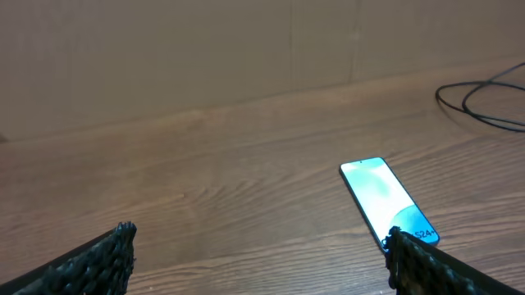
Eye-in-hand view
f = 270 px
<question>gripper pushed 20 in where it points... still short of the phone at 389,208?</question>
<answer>No</answer>
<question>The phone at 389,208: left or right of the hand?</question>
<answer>Right</answer>
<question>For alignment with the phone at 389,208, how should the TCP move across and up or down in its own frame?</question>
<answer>Right 6.9 in; down 6.6 in</answer>
